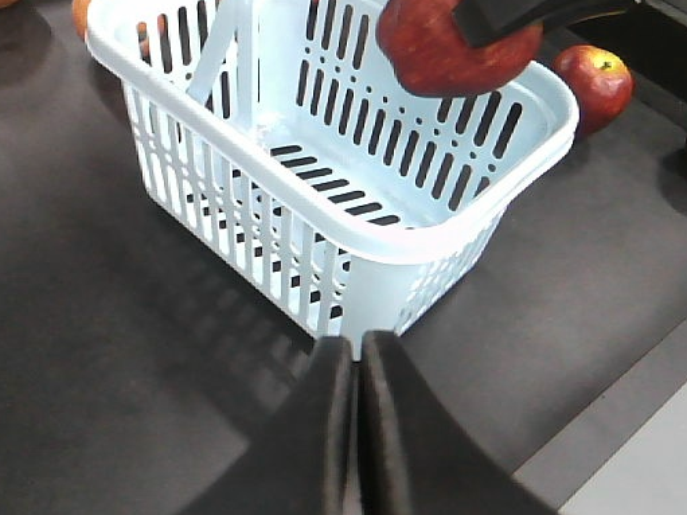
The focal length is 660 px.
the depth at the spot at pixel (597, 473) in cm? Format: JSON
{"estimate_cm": 37.2}

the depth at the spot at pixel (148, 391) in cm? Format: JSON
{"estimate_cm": 40.2}

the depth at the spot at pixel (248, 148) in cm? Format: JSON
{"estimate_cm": 32.7}

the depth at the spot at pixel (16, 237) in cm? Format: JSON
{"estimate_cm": 46.3}

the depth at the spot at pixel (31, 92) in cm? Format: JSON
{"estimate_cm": 56.2}

